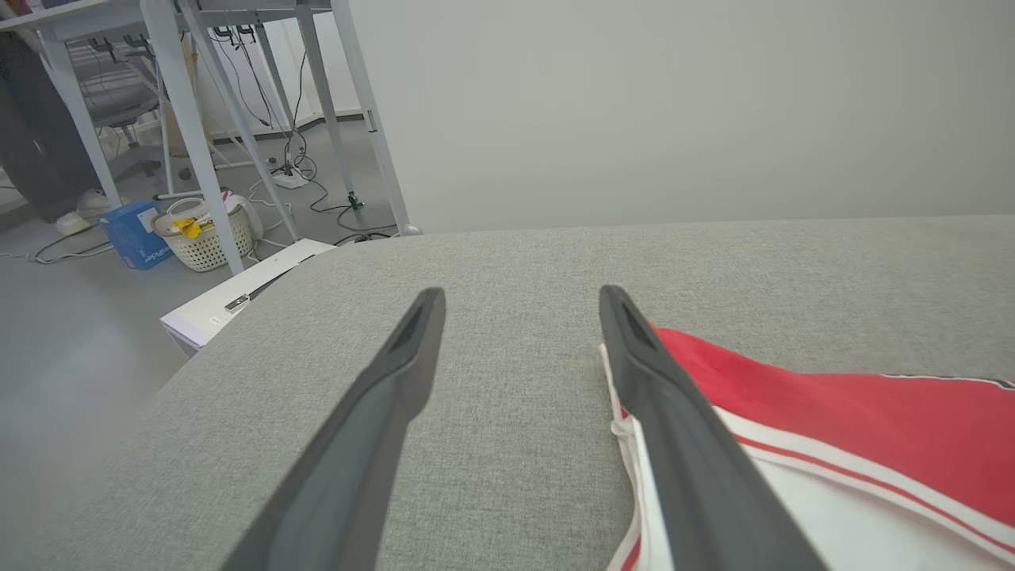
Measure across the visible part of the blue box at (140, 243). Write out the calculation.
Physical size ≈ 20.7 cm
Opposite edges: (124, 206), (150, 266)
Size in pixels = √((150 − 124)² + (266 − 206)²) = 65 px
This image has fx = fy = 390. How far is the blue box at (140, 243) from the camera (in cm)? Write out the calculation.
Distance = focal length × physical size ÷ size in pixels = 390 × 20.7 ÷ 65 = 124.2 cm
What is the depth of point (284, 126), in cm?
247.8
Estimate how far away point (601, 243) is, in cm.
36.3
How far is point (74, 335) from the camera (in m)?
1.054
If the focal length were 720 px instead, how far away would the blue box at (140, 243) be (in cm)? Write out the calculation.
Distance = focal length × physical size ÷ size in pixels = 720 × 20.7 ÷ 65 = 229.3 cm
